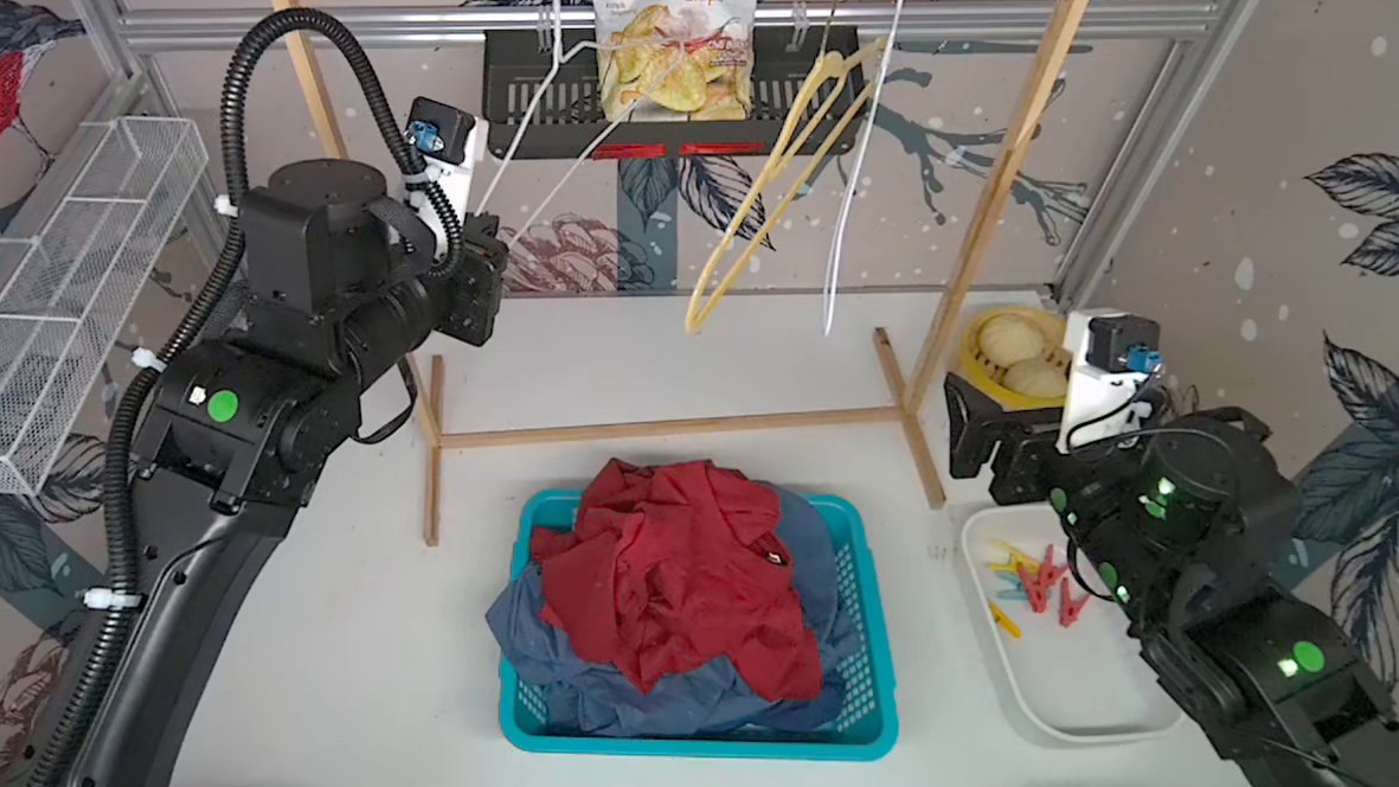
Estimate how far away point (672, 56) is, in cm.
86.9
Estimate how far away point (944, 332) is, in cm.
95.6
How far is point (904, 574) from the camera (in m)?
0.978
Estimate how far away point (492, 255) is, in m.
0.537
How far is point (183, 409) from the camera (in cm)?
40.9
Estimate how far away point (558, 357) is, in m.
1.175
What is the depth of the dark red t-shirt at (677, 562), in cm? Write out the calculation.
Edges: (677, 461), (677, 664)
Real size ≈ 18.4 cm
Size in the image = 664 − 461 = 203 px
Focal length ≈ 860 px
Distance from the camera = focal length × real size ÷ size in the image = 860 × 18.4 ÷ 203 = 78.0 cm
